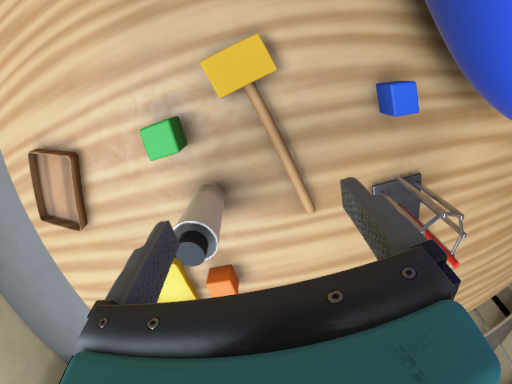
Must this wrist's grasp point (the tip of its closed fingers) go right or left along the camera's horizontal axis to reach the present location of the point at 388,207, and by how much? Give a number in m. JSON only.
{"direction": "right", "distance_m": 0.062}

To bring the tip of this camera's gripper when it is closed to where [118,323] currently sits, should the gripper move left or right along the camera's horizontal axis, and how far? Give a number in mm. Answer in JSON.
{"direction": "left", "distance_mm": 42}

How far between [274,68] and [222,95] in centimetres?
8.0

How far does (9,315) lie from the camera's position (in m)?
1.77

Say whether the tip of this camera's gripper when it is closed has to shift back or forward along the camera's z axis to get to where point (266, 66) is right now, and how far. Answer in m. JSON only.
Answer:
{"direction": "forward", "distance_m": 0.149}

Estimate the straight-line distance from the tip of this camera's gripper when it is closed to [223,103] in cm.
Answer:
24.6

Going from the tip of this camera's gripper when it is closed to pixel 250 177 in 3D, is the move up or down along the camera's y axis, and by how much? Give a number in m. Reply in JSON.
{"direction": "up", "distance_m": 0.037}

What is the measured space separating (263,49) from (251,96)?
0.07m

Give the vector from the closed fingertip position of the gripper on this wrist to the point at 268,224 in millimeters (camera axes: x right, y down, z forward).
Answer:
(23, 43, 276)

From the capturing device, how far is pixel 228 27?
29.8 centimetres

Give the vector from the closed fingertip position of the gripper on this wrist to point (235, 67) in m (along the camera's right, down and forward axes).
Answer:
(-0.027, -0.180, 0.146)

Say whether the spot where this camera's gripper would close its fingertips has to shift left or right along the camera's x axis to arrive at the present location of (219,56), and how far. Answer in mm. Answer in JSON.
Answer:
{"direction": "left", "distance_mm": 48}

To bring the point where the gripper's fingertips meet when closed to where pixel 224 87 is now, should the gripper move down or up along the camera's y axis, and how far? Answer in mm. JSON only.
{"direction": "up", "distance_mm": 154}

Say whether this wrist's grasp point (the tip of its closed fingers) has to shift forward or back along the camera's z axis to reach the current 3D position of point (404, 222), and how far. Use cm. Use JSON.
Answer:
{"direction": "back", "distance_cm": 6.3}

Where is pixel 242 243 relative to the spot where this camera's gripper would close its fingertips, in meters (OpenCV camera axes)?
(-0.024, 0.081, 0.292)

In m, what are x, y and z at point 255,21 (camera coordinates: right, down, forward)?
(-0.001, -0.247, 0.295)

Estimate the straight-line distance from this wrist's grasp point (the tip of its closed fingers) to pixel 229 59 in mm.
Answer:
240

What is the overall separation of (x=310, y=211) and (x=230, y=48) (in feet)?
0.92

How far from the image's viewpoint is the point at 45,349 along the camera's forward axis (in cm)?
211.7

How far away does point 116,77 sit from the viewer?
0.32 m
